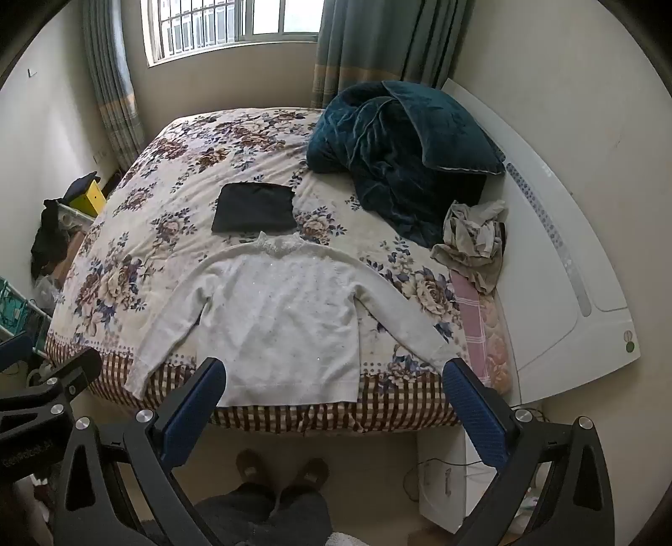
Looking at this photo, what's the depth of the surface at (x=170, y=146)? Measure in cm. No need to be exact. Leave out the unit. 100
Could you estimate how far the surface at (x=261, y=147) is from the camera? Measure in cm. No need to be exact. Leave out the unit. 103
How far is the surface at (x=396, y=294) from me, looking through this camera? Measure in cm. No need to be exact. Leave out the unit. 73
